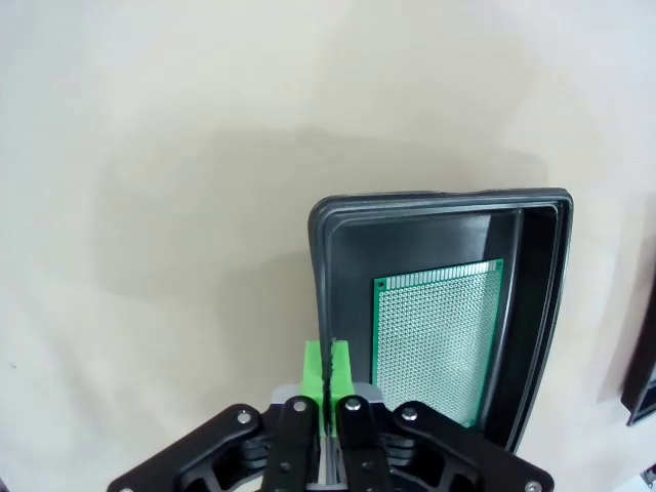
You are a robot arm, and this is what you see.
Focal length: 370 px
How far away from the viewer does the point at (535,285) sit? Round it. 16 centimeters
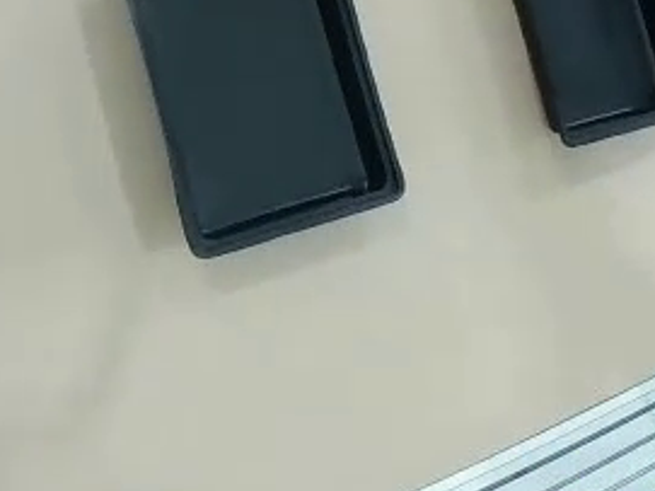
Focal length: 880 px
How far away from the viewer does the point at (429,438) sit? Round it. 57 centimeters
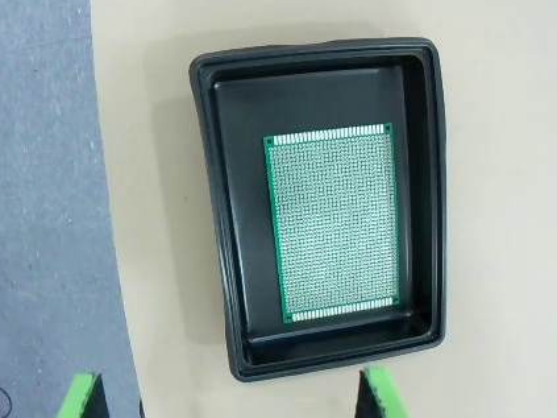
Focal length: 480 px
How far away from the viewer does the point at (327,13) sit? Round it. 27 centimeters
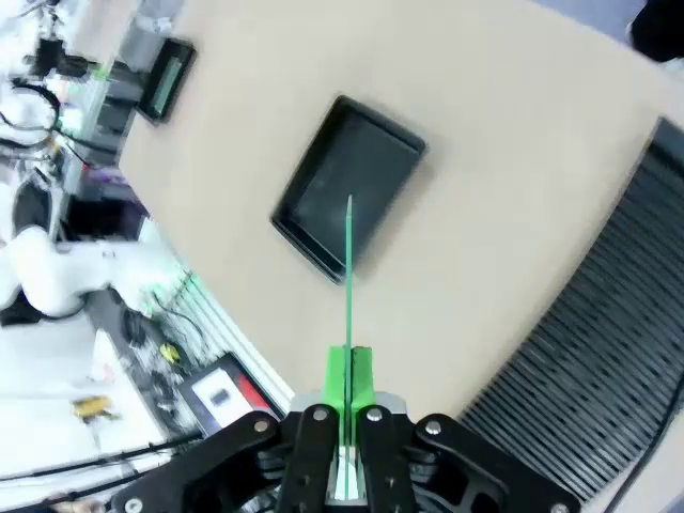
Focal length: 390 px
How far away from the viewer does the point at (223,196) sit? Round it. 60 centimeters
